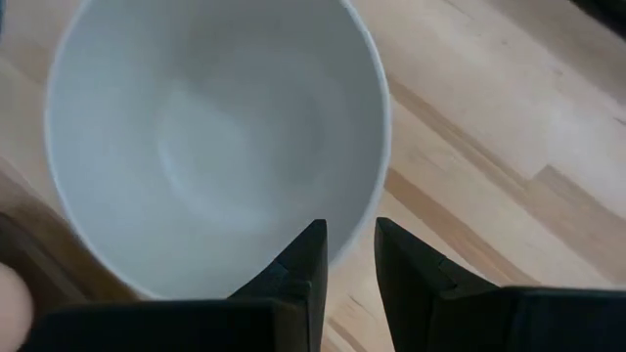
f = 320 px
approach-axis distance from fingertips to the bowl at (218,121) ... 113 millimeters
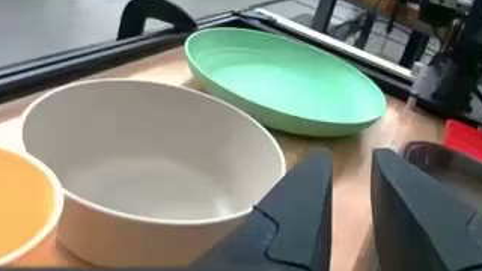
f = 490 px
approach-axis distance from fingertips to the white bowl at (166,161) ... 253 millimeters
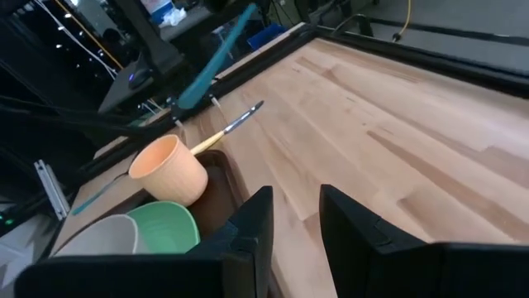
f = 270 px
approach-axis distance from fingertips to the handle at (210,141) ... 404 millimeters
